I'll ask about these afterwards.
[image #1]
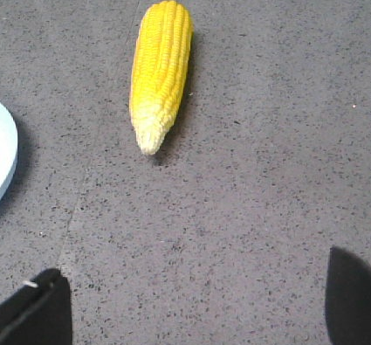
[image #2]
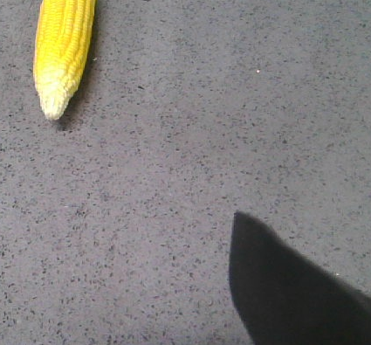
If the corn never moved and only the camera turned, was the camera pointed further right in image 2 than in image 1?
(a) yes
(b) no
(a) yes
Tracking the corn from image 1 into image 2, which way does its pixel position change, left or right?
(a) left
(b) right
(a) left
